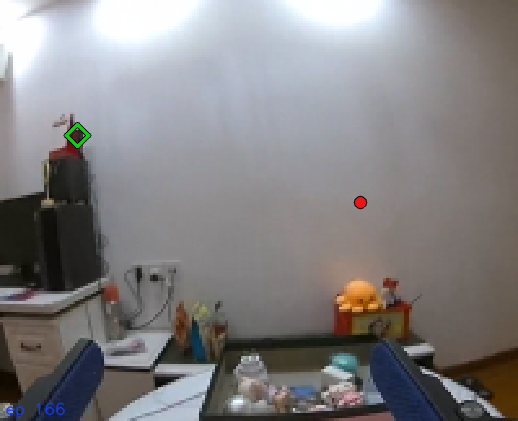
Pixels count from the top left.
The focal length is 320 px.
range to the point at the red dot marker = 1.52 m
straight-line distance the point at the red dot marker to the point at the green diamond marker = 1.40 m
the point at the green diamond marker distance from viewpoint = 1.33 m
